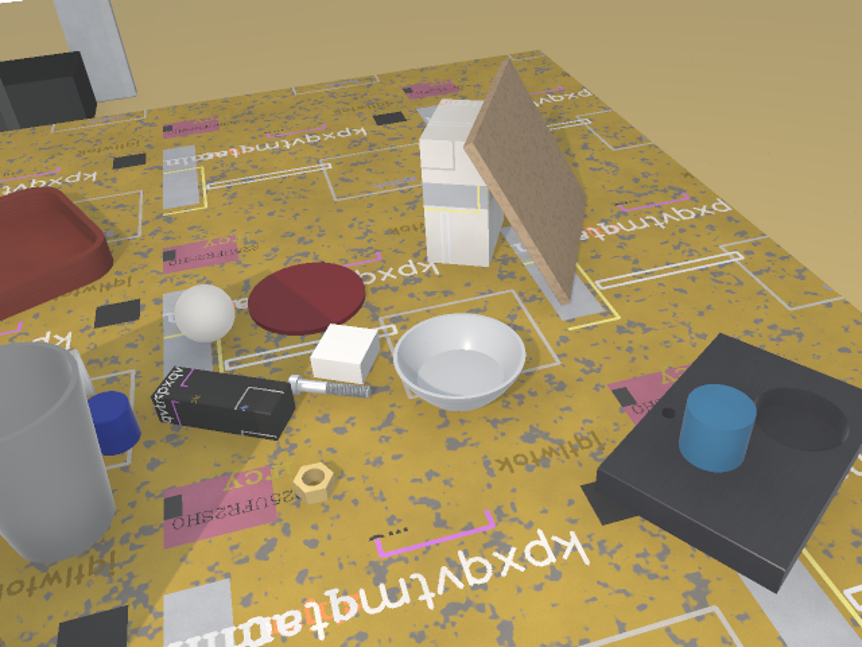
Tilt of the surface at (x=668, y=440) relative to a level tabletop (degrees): 0
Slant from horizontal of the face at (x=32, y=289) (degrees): 90
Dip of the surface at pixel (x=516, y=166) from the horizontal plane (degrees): 60
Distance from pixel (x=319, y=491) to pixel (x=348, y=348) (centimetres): 11.0
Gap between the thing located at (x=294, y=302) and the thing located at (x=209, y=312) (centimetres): 1.5
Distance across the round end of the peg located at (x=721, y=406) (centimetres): 3.3
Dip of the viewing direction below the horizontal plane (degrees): 38
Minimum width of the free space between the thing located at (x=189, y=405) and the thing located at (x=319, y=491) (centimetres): 3.5
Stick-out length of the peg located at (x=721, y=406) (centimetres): 3.1
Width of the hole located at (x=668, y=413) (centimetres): 0.8
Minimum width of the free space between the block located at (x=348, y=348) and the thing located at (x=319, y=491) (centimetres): 7.6
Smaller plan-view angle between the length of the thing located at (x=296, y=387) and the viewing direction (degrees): 76
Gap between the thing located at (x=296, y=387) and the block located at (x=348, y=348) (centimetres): 0.9
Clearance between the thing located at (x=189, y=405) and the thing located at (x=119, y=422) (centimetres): 1.2
